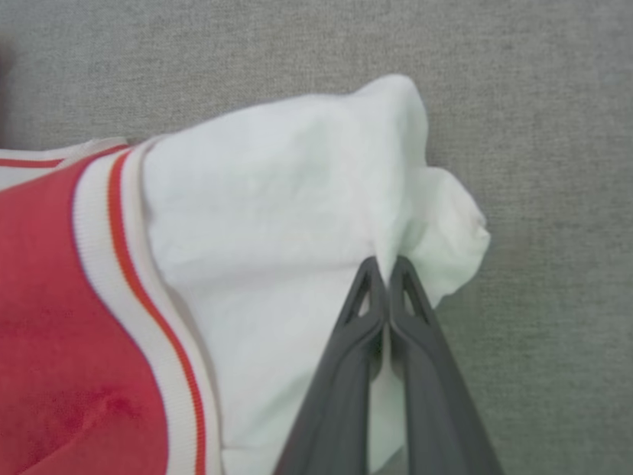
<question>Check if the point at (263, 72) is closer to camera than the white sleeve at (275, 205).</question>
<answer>no</answer>
